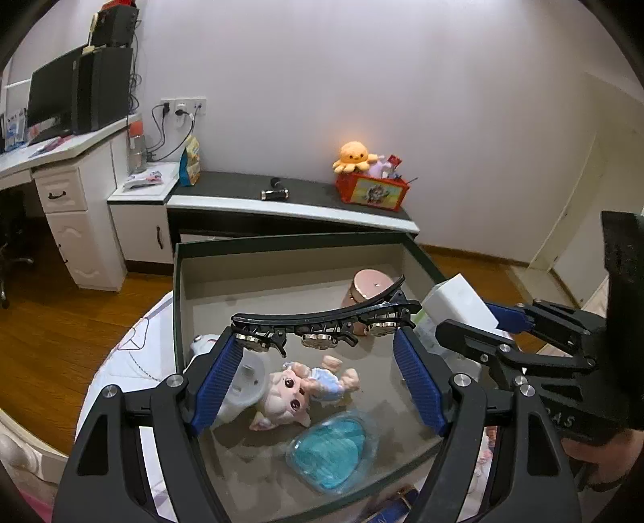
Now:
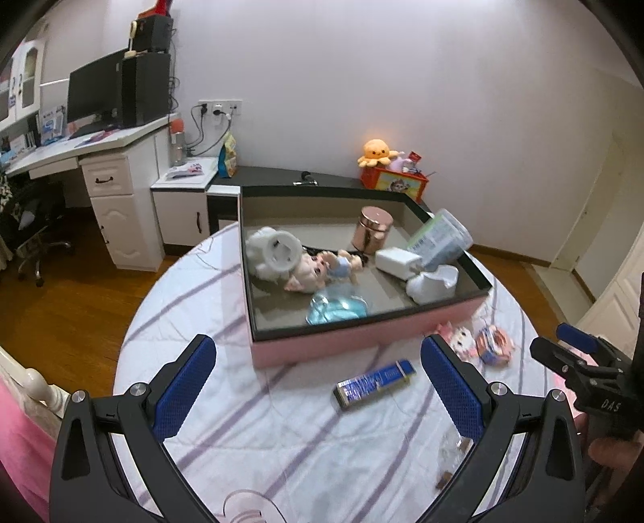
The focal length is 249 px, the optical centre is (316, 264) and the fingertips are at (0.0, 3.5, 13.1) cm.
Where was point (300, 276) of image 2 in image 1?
[271, 415]
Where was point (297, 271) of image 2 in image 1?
[267, 408]
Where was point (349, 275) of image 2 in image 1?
[342, 398]
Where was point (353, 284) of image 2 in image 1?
[347, 403]
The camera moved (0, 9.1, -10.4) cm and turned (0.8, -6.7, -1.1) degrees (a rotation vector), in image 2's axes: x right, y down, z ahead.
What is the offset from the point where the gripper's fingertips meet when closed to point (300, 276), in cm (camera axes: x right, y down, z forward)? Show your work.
Match in image 1: (271, 415)
Lens distortion: too large to triangulate
Depth ≈ 24.8 cm
Right of the camera = (x − centre x) × depth ÷ focal length = (300 − 316) × 24.8 ÷ 249 = -1.6 cm
Down from the camera = (y − centre y) × depth ÷ focal length = (276 − 264) × 24.8 ÷ 249 = 1.2 cm
Offset = (right, down, depth) − fingertips = (-1.6, 1.2, 24.8) − (0.0, 3.5, 13.1) = (-1.6, -2.3, 11.7) cm
If I closed now, would that point be between the fingertips? no
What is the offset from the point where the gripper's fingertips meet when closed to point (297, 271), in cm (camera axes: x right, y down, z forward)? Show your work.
Match in image 1: (267, 408)
Lens distortion: too large to triangulate
Depth ≈ 24.9 cm
Right of the camera = (x − centre x) × depth ÷ focal length = (297 − 316) × 24.9 ÷ 249 = -1.9 cm
Down from the camera = (y − centre y) × depth ÷ focal length = (271 − 264) × 24.9 ÷ 249 = 0.7 cm
Offset = (right, down, depth) − fingertips = (-1.9, 0.7, 24.9) − (0.0, 3.5, 13.1) = (-1.9, -2.8, 11.8) cm
If I closed now, would that point be between the fingertips? no
